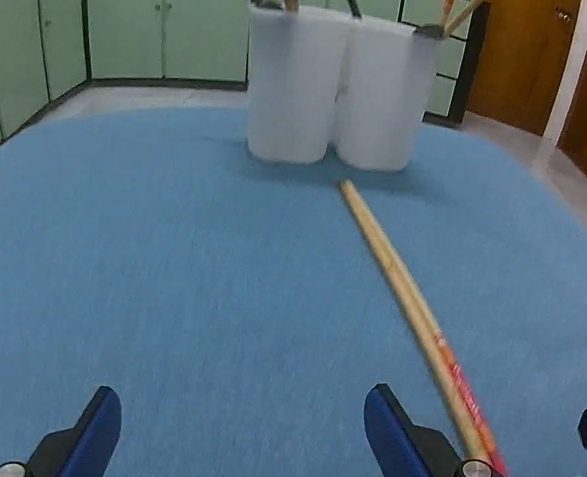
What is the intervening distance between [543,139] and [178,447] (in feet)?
10.215

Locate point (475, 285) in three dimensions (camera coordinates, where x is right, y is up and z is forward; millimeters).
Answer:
(116, -27, 238)

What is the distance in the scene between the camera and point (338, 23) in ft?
0.827

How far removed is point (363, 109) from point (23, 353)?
281 mm

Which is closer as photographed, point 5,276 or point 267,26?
point 5,276

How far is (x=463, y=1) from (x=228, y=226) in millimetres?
2058

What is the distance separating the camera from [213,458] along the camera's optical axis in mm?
133

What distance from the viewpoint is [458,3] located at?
1.669 metres

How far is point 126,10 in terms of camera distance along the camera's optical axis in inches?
69.84

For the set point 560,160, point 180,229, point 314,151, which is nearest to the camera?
point 180,229

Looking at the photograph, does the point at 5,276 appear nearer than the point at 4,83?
Yes

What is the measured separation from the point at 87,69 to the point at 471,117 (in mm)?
2357

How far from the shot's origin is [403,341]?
0.637 feet

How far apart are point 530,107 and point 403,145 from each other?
2784 millimetres

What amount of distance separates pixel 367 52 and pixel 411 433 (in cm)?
26.2

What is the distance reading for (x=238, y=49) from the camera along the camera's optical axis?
6.317 feet

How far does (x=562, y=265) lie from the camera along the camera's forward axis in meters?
0.279

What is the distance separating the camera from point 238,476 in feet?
0.423

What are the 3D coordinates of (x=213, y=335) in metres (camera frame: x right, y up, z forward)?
(-0.036, -0.044, 0.180)

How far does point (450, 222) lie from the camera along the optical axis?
0.958ft

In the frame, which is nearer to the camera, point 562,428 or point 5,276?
point 562,428

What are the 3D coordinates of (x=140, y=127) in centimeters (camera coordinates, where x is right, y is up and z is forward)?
(-14.0, 10.8, 35.6)

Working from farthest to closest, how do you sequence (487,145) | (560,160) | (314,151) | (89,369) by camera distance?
(560,160), (487,145), (314,151), (89,369)
